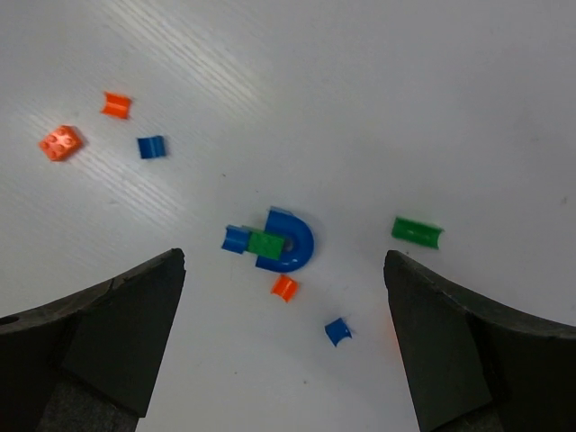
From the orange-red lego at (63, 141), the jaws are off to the right as seen in the photo.
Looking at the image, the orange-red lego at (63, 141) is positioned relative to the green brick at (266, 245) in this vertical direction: up.
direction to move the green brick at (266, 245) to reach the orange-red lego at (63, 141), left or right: left
